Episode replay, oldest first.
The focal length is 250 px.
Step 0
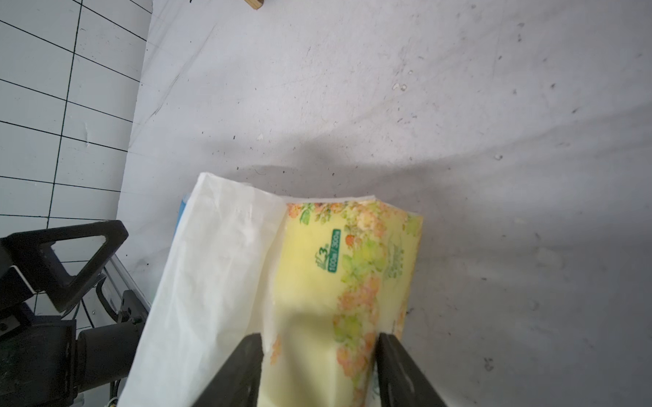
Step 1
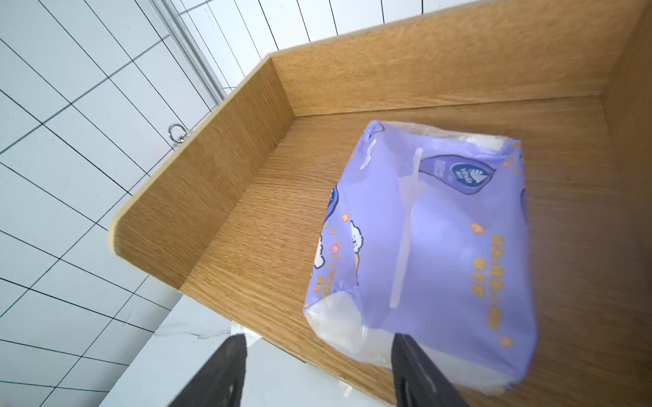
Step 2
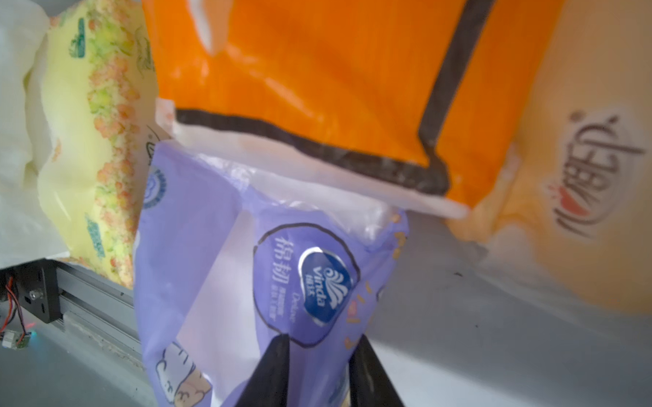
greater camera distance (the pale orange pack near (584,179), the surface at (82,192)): The surface at (82,192).
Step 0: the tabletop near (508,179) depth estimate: 10.6 cm.
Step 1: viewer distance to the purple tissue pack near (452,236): 11.5 cm.
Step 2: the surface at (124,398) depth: 22.2 cm.
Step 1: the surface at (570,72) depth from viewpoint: 19.2 cm.
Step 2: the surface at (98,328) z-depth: 22.9 cm.
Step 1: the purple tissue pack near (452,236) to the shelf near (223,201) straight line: 22.2 cm.
